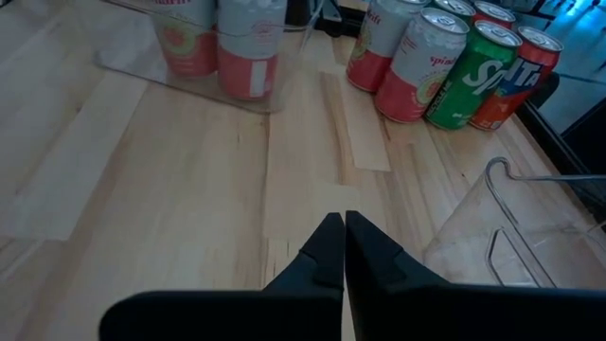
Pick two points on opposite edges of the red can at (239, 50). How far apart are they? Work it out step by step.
Real size ≈ 6.0 cm
Edges: (218, 50), (277, 50)
Size in the image = 277 - 218 = 59 px
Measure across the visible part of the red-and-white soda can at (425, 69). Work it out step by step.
Real size ≈ 6.2 cm
Edges: (397, 51), (443, 80)
Size in the image = √((443 - 397)² + (80 - 51)²) = 54 px
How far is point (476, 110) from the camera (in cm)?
41.0
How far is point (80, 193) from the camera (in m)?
0.243
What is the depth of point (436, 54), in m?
0.320
